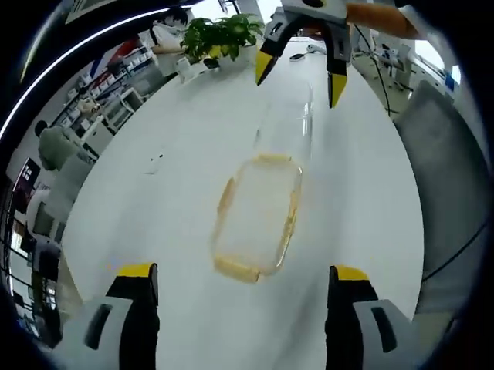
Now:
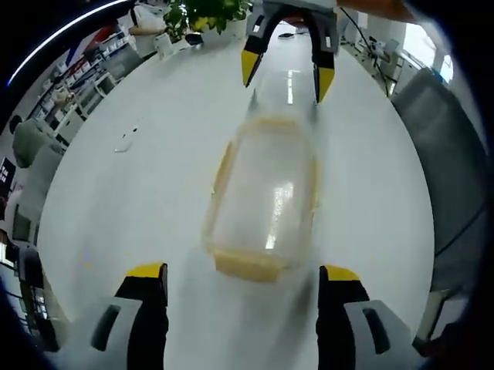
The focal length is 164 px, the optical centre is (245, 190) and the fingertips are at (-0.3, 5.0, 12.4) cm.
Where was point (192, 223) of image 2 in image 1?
[202, 238]
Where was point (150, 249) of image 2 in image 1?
[169, 257]
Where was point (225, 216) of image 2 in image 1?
[226, 234]
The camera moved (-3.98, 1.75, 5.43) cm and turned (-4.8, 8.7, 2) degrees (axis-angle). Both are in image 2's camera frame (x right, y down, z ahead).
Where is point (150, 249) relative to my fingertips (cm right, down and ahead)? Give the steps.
Same point in image 1: (169, 257)
Lens distortion: too large to triangulate
Depth by eye ~ 16.9 cm
Right of the camera ~ -11.8 cm
Down from the camera ~ 7.3 cm
From the fingertips = (right, down, depth) - fingertips = (-11.8, 7.3, 16.9) - (-0.3, 5.0, 12.4) = (-11.5, 2.3, 4.5) cm
Would the fingertips close on that exact spot? no
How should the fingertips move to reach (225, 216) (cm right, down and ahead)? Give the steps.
Same point in image 1: (226, 234)
Lens distortion: small
With the camera's turn undone = (226, 234) rotated by (4.8, -8.7, -2) degrees = (202, 222)
Disparity in x = 202 - 225 = -23 px
Pixels from centre = 202 - 245 = -43 px
Depth = (focal length * move right - pixels from centre * move ahead) / disparity = (164 * (-3.98) - (-43) * 5.43) / (-23) = (-652.72 - (-233.49)) / (-23) = -419.23 / (-23) = 18.2 cm
Right of the camera = (x - centre x) * depth / focal length = (225 - 245) * 18.2 / 164 = -2.2 cm
Down from the camera = (y - centre y) * depth / focal length = (216 - 190) * 18.2 / 164 = 2.9 cm
From the fingertips = (right, down, depth) - fingertips = (-2.2, 2.9, 18.2) - (-0.3, 5.0, 12.4) = (-1.9, -2.1, 5.8) cm
Would the fingertips close on that exact spot? no
